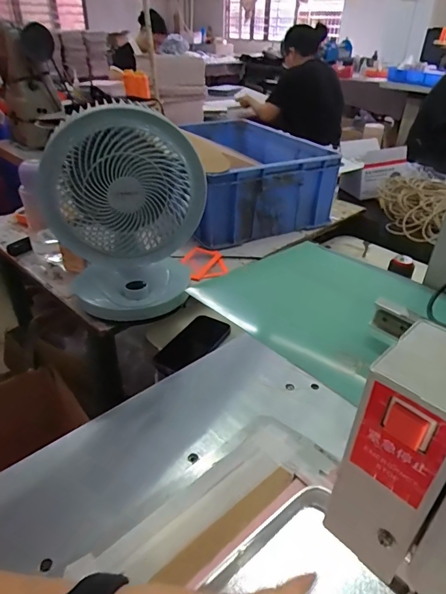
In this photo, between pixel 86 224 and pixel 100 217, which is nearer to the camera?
pixel 100 217

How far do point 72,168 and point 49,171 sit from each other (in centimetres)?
3.0

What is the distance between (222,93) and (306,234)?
195.1 cm

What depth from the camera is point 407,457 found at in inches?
6.99

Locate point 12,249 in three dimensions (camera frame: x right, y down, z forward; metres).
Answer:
(-0.429, -0.098, 0.854)

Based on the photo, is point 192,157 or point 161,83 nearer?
point 192,157

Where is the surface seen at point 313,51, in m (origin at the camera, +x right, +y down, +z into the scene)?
(0.428, -1.163, 1.982)

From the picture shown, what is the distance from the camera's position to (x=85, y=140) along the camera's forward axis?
0.533 meters

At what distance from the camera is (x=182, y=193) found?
0.603 metres

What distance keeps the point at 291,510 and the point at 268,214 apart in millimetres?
669

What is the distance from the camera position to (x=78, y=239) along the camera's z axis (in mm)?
692

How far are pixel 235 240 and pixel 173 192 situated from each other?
308 mm

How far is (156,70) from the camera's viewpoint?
4.634ft

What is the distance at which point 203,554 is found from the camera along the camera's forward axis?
0.327 meters

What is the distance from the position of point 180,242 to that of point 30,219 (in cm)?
38.3

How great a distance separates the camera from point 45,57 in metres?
1.356

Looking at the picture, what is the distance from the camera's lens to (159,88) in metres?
1.441

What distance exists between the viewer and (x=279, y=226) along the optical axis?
3.108 feet

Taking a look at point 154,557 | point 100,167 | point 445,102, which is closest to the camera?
point 154,557

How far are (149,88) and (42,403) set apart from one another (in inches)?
44.70

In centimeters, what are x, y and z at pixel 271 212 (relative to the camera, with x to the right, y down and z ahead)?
(10.6, -18.4, 91.1)

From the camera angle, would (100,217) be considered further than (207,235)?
No

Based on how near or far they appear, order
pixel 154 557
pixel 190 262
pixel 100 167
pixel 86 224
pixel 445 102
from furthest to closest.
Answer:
pixel 445 102, pixel 190 262, pixel 86 224, pixel 100 167, pixel 154 557
